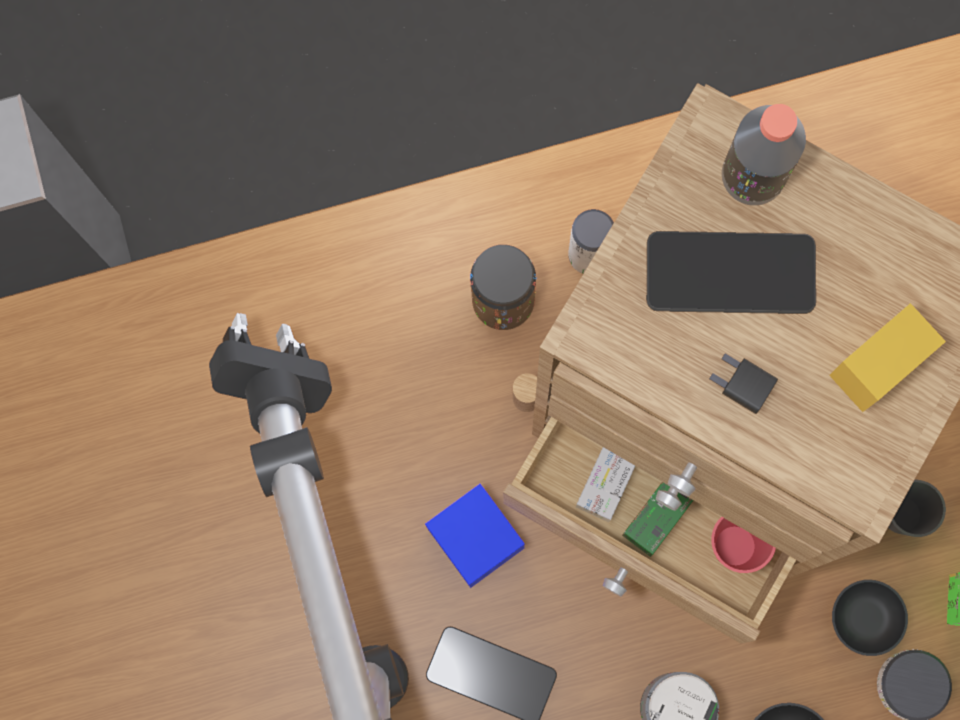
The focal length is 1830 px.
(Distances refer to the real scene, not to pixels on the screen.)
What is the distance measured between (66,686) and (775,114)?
1.19 meters

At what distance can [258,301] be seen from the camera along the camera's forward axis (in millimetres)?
2339

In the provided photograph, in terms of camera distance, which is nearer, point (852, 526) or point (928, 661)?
point (852, 526)

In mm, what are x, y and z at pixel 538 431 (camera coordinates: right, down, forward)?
(72, 88, 2247)

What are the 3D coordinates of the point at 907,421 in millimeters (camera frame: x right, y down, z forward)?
(395, 57, 1694)

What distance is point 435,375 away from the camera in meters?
2.32

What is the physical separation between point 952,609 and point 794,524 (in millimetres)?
562

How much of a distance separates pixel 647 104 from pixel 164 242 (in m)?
0.90

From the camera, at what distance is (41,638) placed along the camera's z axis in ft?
7.44

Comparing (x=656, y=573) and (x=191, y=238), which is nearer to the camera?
(x=656, y=573)

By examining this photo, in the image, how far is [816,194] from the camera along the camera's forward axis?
1.73 metres

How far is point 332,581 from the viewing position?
1894 millimetres

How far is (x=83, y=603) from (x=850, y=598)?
0.95 metres

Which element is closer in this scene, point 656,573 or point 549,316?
point 656,573

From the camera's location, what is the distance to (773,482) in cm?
169.1

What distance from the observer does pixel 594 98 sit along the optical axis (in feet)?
10.78

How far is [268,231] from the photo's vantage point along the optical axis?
235.5 cm

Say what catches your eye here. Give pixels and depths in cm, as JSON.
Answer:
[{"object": "bottle", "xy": [763, 154], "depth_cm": 160.4}, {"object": "bowl", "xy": [869, 617], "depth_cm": 225.3}]
